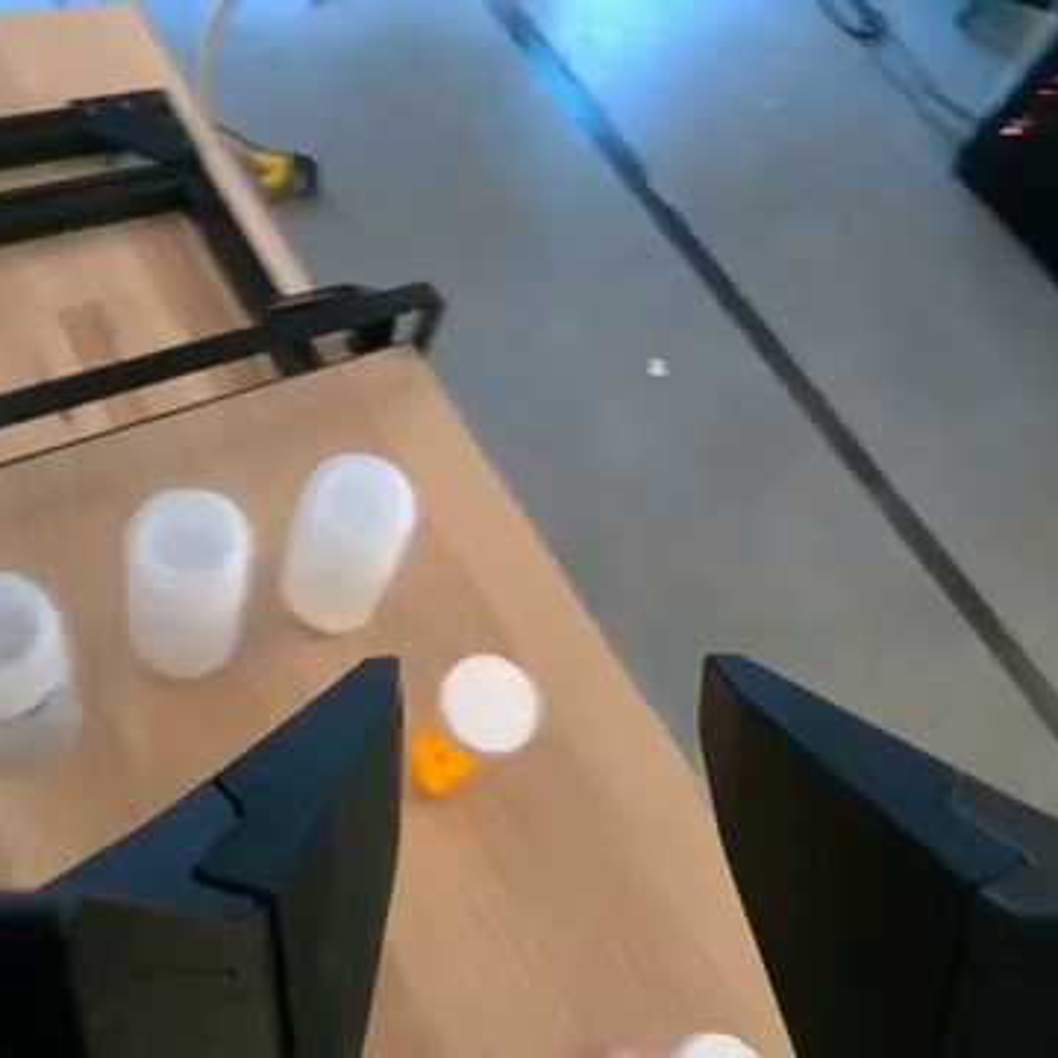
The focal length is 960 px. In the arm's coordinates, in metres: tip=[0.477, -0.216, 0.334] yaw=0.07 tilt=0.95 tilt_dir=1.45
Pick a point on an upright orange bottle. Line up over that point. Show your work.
Upright orange bottle: pixel (465, 724)
Where the gripper would land: (285, 1001)
Error right in the image ≈ 0.020 m
Error up in the image ≈ 0.043 m
Image right, in the arm's axes = (cos(yaw), sin(yaw)) = (cos(0.07), sin(0.07)) = (0.998, 0.070)
Image up, in the arm's axes = (-sin(yaw), cos(yaw)) = (-0.070, 0.998)
Move = error right × image right + error up × image up = 0.020 × (0.998, 0.070) + 0.043 × (-0.070, 0.998) = (0.017, 0.044) m
Goal = tip + move = (0.477, -0.216) + (0.017, 0.044) = (0.494, -0.172) m
Distance to move = √(0.017² + 0.044²) = 0.047 m
Already lined up (within 0.02 m)? 0.047 ≥ 0.02, so no
